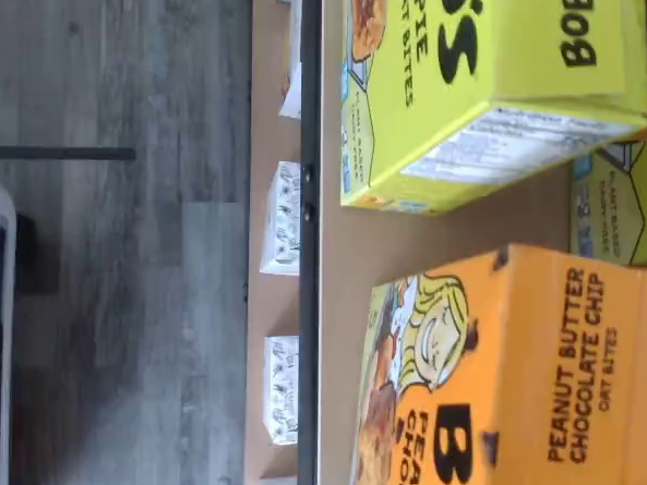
the orange box at <516, 390> range from camera (cm): 15.8
distance camera to the spot at pixel <424, 382> (cm): 20.4
the grey plank floor at <112, 314> z-depth (cm): 98.6
closer: the spot at pixel <23, 169> or the spot at pixel <371, 366>: spot at pixel <371, 366>
distance from the orange box at <516, 390> to the grey plank floor at <112, 314> (cm): 90.6
est. distance the spot at pixel <23, 169> to the spot at pixel <371, 366> (cm): 87.4
